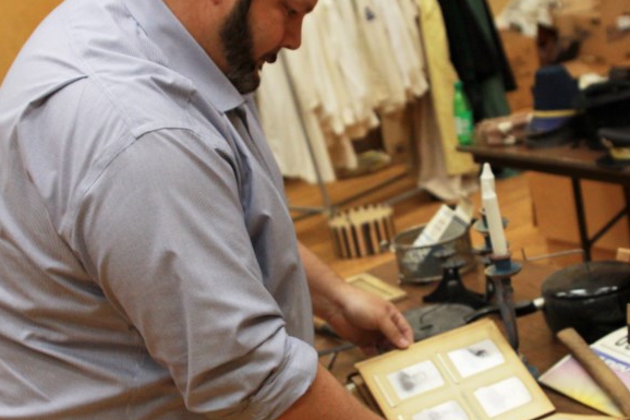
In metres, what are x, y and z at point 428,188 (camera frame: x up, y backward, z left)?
(0.13, -6.24, -0.69)

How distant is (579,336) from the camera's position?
5.86 feet

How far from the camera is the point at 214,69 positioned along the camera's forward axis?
1326mm

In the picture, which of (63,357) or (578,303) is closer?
(63,357)

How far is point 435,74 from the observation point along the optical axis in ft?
19.4

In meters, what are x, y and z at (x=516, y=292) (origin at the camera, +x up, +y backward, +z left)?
(-0.17, -2.17, -0.42)

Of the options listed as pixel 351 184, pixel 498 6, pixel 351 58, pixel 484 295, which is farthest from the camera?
pixel 498 6

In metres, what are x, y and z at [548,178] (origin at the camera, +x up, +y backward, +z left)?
(0.14, -4.46, -1.02)

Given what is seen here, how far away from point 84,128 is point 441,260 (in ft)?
4.48

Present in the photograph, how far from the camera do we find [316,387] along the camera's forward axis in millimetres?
1229

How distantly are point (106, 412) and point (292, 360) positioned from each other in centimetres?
28

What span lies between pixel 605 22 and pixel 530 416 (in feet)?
23.8

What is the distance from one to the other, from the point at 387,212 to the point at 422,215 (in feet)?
1.62

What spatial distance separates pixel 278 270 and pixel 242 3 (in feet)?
1.09

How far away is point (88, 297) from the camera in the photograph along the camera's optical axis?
49.2 inches

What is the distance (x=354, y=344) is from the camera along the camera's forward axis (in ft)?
6.71

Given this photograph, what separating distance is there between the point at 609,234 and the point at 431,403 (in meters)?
2.81

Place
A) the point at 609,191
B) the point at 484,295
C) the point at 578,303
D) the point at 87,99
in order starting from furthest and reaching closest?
the point at 609,191, the point at 484,295, the point at 578,303, the point at 87,99

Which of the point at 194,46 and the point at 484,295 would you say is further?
the point at 484,295

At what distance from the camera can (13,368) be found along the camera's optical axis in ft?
4.50

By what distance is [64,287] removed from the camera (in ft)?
4.13

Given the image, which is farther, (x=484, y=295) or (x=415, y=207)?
(x=415, y=207)

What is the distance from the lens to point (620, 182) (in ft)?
10.2
